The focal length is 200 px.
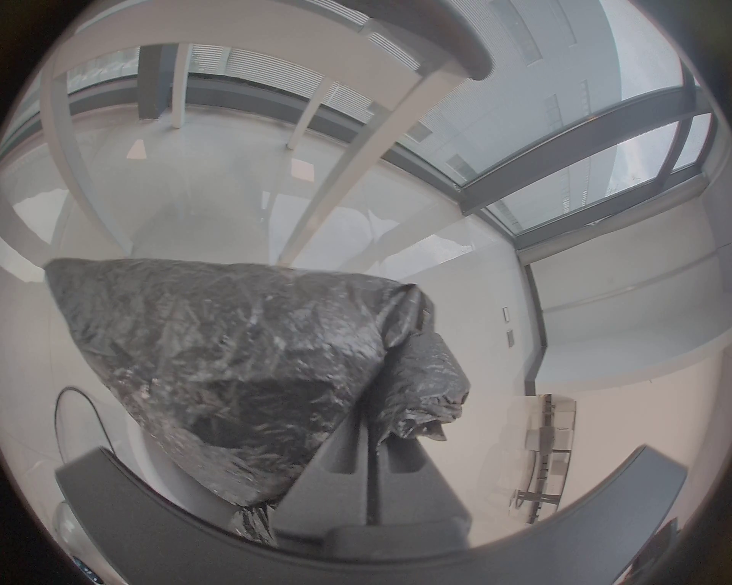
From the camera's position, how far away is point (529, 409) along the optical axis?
1.288 metres

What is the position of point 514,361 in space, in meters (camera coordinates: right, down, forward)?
(1.048, 0.475, 1.155)

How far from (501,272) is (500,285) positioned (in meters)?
0.167

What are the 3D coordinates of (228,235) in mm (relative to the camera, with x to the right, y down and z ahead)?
(-282, -119, 345)

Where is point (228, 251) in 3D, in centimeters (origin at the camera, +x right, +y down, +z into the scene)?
(-27.5, -8.6, 34.1)

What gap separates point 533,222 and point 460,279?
5.580ft

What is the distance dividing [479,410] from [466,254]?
0.767m

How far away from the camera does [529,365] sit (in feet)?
4.735

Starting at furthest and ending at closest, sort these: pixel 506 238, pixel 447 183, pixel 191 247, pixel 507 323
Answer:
pixel 506 238 > pixel 507 323 > pixel 447 183 > pixel 191 247

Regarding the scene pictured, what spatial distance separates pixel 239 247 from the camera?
14.02 inches

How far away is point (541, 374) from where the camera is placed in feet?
4.129

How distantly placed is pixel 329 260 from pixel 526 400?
6.242 ft

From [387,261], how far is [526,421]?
1.875 m

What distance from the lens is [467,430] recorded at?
66.1cm

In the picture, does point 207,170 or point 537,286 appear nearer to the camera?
point 207,170

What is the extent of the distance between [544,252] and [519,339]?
48.51 inches

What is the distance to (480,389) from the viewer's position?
77.4 cm

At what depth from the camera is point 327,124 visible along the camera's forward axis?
0.527 m

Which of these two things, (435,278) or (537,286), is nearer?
(435,278)

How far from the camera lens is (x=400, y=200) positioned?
0.721 metres

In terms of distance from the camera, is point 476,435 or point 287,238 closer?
point 287,238

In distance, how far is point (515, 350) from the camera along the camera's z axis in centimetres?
120.9

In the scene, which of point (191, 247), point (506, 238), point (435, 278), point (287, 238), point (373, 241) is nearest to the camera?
point (191, 247)
